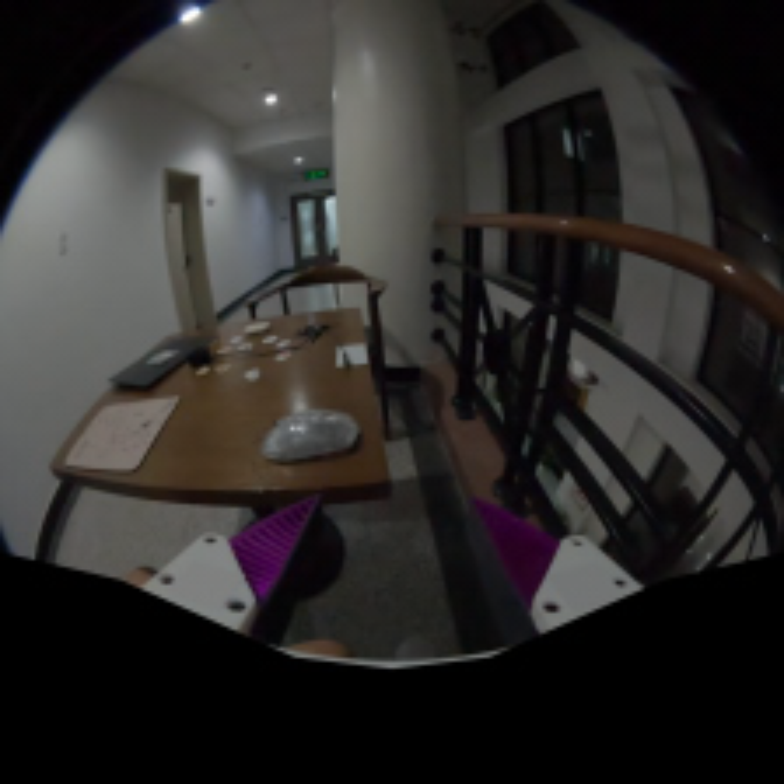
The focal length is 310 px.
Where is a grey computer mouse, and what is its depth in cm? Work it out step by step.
Location: (313, 432)
Edges: (265, 441), (359, 427)
Size in the image = √((359 - 265)² + (441 - 427)²) = 95 px
Physical size ≈ 12.3 cm
Distance = focal length · physical size / size in the image = 310 · 12.3 / 95 = 40.1 cm
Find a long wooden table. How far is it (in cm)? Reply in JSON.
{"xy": [218, 421], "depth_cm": 42.7}
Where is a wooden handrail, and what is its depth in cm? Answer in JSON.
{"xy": [589, 229], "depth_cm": 38.1}
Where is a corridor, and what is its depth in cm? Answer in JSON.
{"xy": [264, 194], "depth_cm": 488.4}
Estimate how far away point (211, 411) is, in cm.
45.3
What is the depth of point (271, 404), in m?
0.469
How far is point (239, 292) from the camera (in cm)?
448.5
